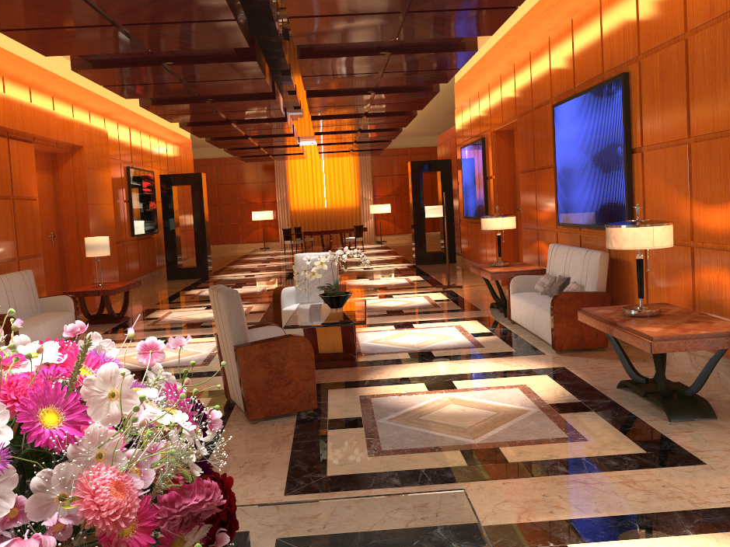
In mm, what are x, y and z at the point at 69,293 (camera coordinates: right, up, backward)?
(-4141, -276, -9654)

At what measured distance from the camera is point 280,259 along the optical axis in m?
21.3

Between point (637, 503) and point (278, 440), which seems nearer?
point (637, 503)

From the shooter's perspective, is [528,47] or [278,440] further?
[528,47]

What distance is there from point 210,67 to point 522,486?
6.42 m

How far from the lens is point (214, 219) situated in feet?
90.7

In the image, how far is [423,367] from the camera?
20.8 feet

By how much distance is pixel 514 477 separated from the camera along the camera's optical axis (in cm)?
377

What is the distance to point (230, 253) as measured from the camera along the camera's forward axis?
25.6 metres

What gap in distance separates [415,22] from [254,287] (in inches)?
314

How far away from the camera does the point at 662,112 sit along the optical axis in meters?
5.64

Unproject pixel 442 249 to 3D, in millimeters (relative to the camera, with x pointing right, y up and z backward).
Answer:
(1891, 581, -16775)

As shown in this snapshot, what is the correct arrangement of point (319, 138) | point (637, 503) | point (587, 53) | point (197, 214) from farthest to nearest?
point (319, 138), point (197, 214), point (587, 53), point (637, 503)

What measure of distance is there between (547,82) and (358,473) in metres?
6.16

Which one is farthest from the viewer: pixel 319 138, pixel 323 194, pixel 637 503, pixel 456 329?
pixel 323 194

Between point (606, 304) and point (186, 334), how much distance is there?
5.11 m

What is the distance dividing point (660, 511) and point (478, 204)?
31.9ft

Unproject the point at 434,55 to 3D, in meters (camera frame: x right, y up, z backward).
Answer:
(0.84, 2.65, -8.29)

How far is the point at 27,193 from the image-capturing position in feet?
30.8

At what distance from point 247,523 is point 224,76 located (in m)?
7.94

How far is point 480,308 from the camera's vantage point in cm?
958

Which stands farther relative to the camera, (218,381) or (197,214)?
(197,214)

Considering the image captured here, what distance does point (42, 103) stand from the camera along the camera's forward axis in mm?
9985
